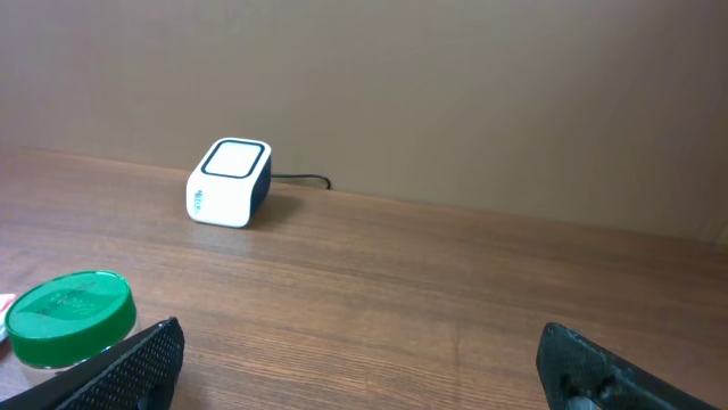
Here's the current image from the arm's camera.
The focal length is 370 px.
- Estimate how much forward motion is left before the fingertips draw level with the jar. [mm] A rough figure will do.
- 100 mm.
